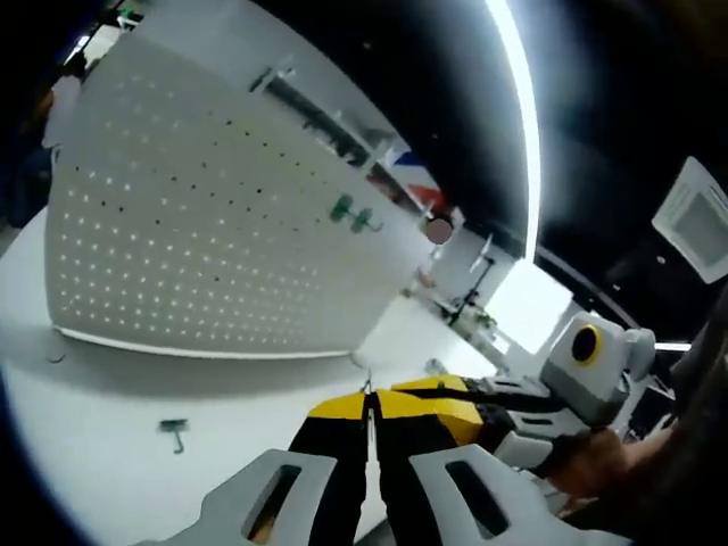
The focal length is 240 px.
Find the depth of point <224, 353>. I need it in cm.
35.2 cm
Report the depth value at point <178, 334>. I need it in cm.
27.1 cm
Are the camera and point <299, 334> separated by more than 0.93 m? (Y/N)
N
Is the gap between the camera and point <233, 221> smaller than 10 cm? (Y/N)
N
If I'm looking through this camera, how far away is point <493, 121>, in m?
2.107 m
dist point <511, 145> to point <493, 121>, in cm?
42.3 cm
